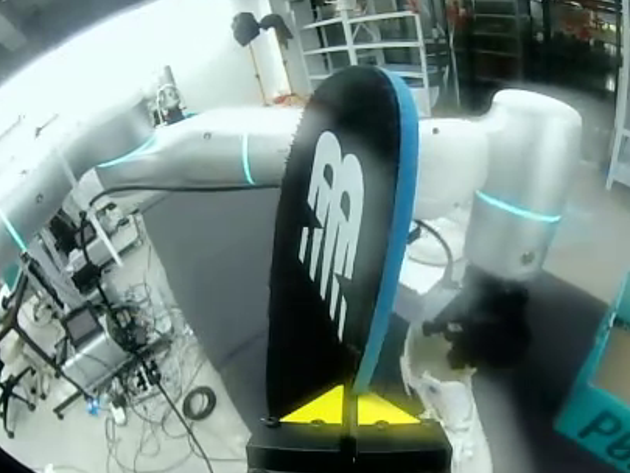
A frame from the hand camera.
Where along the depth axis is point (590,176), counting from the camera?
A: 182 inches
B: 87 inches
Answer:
B
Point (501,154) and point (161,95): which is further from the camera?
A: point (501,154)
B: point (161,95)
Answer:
B
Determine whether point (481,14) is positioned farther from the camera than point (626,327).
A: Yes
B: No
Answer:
A
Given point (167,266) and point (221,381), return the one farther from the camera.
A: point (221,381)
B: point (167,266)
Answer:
B
